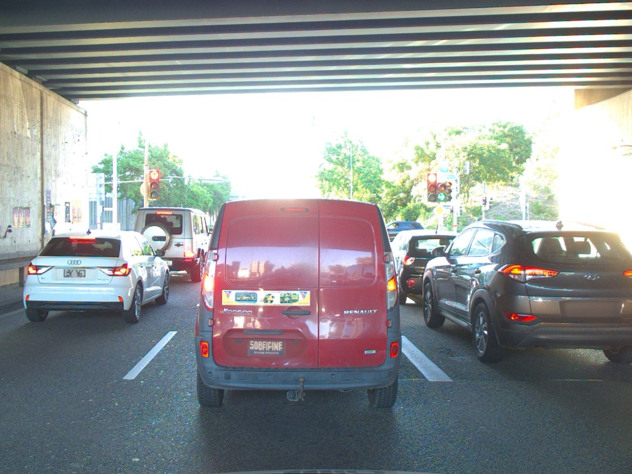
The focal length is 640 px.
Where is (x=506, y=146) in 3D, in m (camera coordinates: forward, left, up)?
(74.28, -22.09, 9.98)

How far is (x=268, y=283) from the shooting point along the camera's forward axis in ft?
16.5

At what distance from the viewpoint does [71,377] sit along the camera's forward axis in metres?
6.52

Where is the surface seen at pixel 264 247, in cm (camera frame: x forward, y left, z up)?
(510, 41, -8)

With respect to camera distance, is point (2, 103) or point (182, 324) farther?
point (2, 103)

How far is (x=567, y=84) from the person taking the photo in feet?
59.8

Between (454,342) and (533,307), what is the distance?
7.14 ft

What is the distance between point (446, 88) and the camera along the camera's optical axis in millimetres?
18400

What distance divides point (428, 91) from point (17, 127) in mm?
11109

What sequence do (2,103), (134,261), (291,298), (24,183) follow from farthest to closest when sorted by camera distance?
1. (24,183)
2. (2,103)
3. (134,261)
4. (291,298)

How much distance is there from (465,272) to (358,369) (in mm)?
4019

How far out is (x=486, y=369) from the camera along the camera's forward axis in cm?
732

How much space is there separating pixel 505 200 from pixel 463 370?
66.2 meters

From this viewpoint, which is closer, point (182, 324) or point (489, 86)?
point (182, 324)

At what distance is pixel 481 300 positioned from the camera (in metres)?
7.79

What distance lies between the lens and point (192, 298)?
13649 mm

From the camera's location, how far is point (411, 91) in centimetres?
1875

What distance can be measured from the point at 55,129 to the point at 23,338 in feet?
32.3

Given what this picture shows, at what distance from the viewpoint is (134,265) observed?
394 inches

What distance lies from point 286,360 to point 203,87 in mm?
14250

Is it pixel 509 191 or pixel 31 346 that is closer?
pixel 31 346

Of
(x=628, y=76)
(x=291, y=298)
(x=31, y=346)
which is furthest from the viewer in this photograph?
(x=628, y=76)

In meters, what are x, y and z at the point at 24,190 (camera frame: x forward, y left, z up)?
(15.02, 6.95, 1.04)
